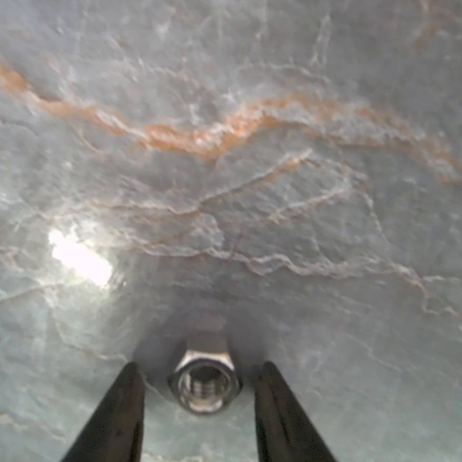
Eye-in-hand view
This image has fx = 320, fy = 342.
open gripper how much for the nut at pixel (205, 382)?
0.8 inches
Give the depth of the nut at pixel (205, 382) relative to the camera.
3.7 inches
